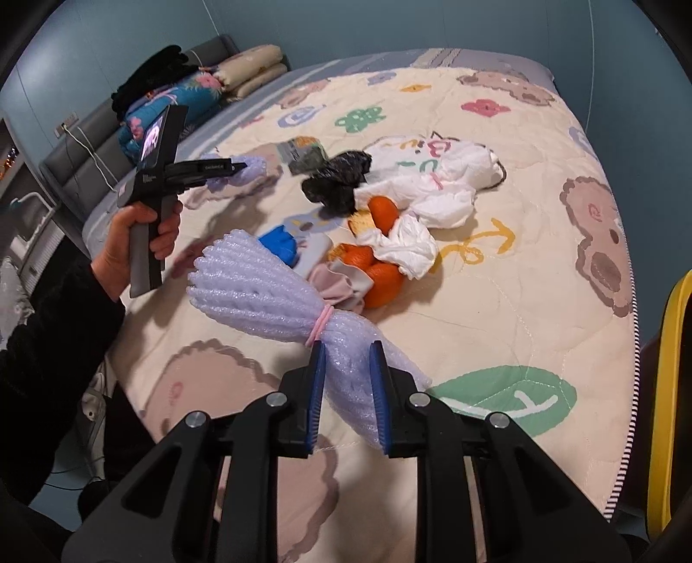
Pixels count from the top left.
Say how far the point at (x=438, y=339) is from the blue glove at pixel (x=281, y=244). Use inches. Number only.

6.1

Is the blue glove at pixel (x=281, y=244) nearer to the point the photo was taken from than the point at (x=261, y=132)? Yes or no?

yes

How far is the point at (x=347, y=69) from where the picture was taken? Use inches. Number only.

38.9

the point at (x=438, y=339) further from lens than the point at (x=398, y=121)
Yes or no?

no

